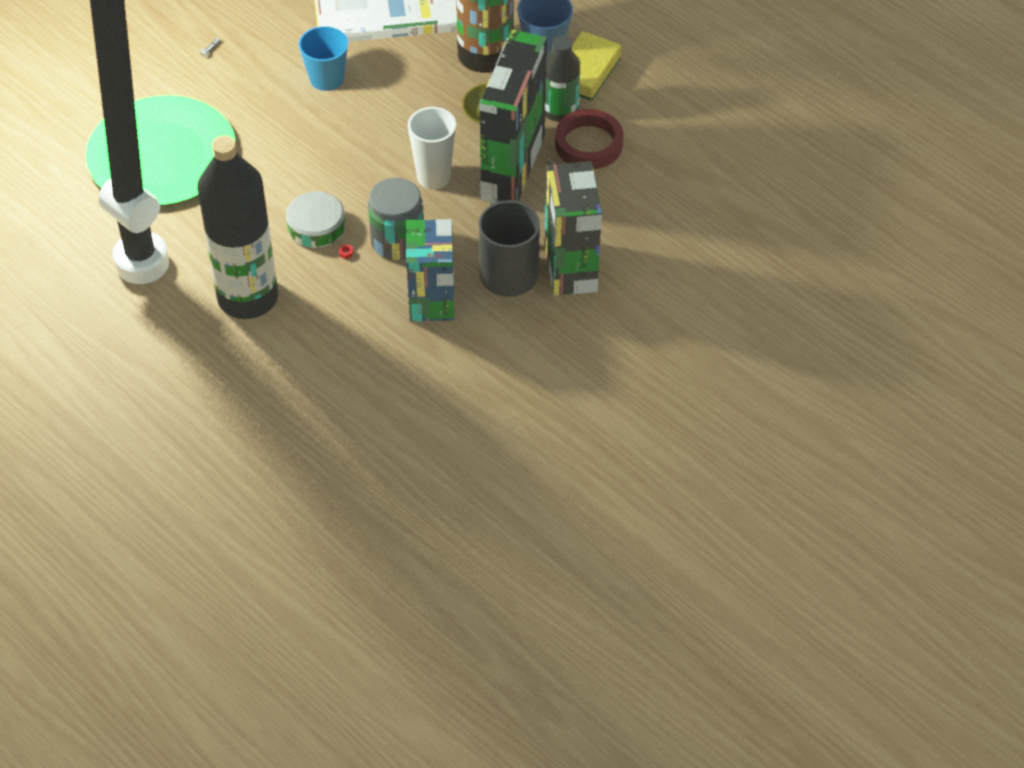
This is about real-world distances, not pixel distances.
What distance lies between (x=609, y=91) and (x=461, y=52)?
9.33 inches

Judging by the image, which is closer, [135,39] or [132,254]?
[132,254]

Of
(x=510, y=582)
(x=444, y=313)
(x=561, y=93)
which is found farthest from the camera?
(x=561, y=93)

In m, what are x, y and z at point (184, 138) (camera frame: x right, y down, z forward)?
(-0.493, -0.370, 3.083)

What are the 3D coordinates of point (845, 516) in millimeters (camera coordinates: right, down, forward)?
(438, 174, 2688)

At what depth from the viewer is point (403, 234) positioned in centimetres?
289.9

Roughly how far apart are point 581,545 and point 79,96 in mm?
1106

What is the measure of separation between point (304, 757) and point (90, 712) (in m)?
0.273

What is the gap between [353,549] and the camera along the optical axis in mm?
2655

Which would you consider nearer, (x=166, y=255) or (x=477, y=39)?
(x=166, y=255)

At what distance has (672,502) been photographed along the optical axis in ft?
8.860

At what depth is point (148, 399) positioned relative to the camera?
9.179 ft

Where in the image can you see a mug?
[509,248]

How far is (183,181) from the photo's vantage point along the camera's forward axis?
3029 mm

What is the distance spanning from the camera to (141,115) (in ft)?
10.179

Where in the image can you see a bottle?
(237, 233)

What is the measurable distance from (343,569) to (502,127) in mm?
677

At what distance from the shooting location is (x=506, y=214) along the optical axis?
9.480 feet

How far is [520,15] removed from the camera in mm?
3123
